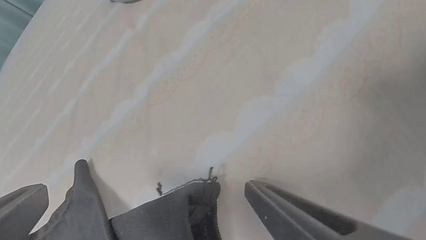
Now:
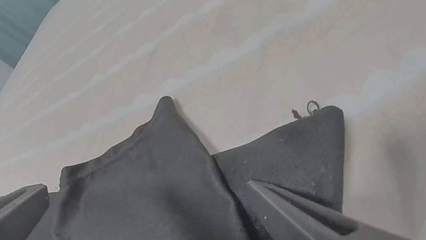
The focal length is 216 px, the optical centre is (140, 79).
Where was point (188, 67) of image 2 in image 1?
[97, 124]
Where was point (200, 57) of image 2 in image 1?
[105, 112]
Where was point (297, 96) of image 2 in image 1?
[176, 144]
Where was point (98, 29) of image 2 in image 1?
[36, 87]
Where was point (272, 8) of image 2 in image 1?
[156, 51]
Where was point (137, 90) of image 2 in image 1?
[65, 151]
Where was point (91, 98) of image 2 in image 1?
[36, 162]
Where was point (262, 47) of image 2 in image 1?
[148, 96]
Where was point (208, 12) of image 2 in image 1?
[109, 63]
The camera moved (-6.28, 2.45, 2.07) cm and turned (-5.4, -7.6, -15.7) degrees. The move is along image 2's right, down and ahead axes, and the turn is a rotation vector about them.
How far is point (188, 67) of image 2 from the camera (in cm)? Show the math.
In image 1: (97, 124)
Lens distortion: small
Corrected for the turn = (97, 124) rotated by (5.4, 7.6, 15.7) degrees = (119, 94)
Parallax in x = 119 − 188 = -69 px
Pixels from centre = 119 − 140 = -21 px
Depth = (focal length × move right − pixels from centre × move ahead) ÷ parallax = (216 × (-6.28) − (-21) × 2.07) ÷ (-69) = (-1356.48 − (-43.47)) ÷ (-69) = -1313.01 ÷ (-69) = 19.0 cm
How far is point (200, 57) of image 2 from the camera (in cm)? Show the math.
In image 1: (105, 112)
Lens distortion: small
Corrected for the turn = (105, 112) rotated by (5.4, 7.6, 15.7) degrees = (129, 85)
Parallax in x = 129 − 200 = -71 px
Pixels from centre = 129 − 140 = -11 px
Depth = (focal length × move right − pixels from centre × move ahead) ÷ parallax = (216 × (-6.28) − (-11) × 2.07) ÷ (-71) = (-1356.48 − (-22.77)) ÷ (-71) = -1333.71 ÷ (-71) = 18.8 cm
